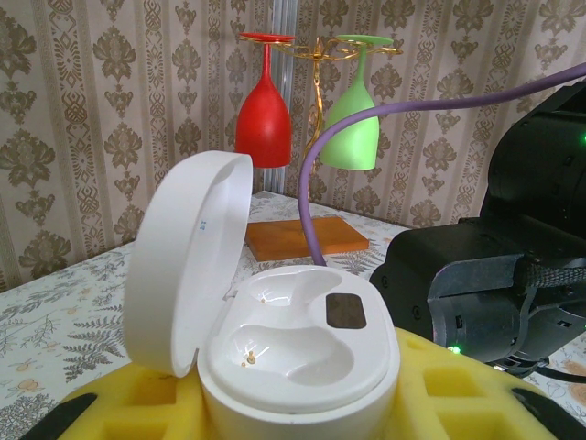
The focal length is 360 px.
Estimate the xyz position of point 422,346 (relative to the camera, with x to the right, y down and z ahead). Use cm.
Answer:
(3.0, 2.9, 8.3)

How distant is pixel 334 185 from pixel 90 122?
0.556 meters

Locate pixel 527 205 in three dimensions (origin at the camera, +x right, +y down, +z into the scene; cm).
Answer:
(12.4, -0.8, 18.8)

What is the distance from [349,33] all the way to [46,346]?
774mm

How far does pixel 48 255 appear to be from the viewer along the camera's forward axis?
1.658 ft

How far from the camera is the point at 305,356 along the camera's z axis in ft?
0.245

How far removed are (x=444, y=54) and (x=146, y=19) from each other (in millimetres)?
547

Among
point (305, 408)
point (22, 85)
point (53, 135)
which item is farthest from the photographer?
point (53, 135)

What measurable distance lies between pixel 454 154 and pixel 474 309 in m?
0.653

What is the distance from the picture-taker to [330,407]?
63mm

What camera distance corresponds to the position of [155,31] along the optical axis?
56.7 centimetres

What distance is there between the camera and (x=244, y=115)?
483mm

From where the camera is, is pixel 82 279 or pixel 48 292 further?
pixel 82 279

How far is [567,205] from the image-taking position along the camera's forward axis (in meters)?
0.168

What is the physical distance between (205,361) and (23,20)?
0.528 meters

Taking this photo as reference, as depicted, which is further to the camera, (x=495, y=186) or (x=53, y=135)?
(x=53, y=135)

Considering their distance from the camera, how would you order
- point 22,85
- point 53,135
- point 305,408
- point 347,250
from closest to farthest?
point 305,408
point 22,85
point 53,135
point 347,250

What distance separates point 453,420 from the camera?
0.205 ft

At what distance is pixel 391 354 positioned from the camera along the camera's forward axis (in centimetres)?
7.4

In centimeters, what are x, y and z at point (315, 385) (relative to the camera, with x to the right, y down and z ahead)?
(0.4, 3.2, 6.9)

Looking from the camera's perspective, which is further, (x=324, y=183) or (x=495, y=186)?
(x=324, y=183)

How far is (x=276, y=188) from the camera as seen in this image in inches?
38.09

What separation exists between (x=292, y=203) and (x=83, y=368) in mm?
586
